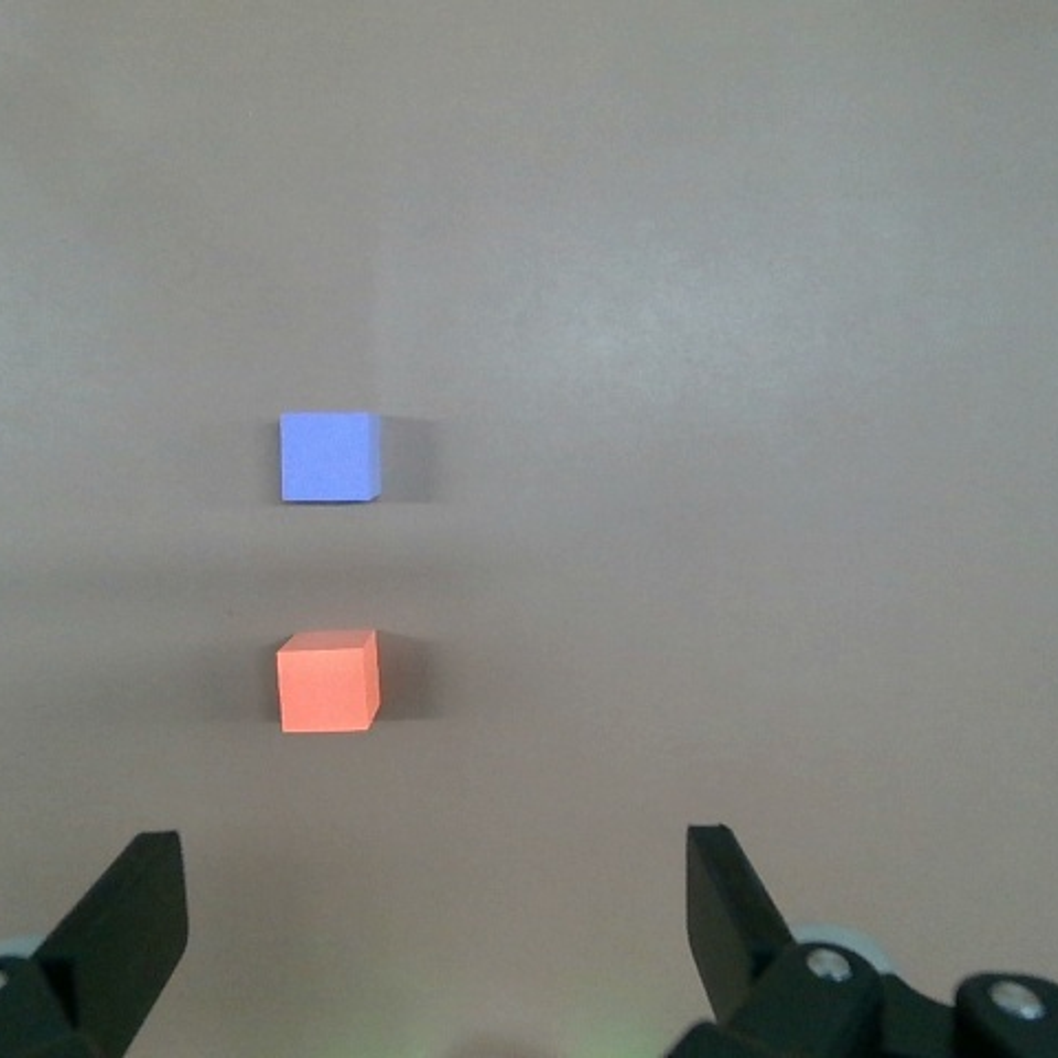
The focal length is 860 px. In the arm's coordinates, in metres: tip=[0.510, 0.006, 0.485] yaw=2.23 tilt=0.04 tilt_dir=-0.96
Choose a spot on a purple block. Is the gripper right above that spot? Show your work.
Purple block: pixel (327, 457)
Where the gripper would land: (499, 537)
Offset right in the picture ≈ -0.115 m
Offset up in the picture ≈ 0.064 m
Picture right, in the arm's axes = (cos(yaw), sin(yaw)) = (cos(2.23), sin(2.23)) = (-0.612, 0.790)
Picture up, in the arm's axes = (-sin(yaw), cos(yaw)) = (-0.790, -0.612)
Move = offset right * picture right + offset up * picture up = -0.115 * (-0.612, 0.790) + 0.064 * (-0.790, -0.612) = (0.020, -0.130) m
Goal = tip + move = (0.510, 0.006) + (0.020, -0.130) = (0.530, -0.124) m
Distance to move = sqrt(0.020^2 + (-0.130)^2) = 0.132 m
Lined up (within 0.02 m)? 0.132 >= 0.02, so no
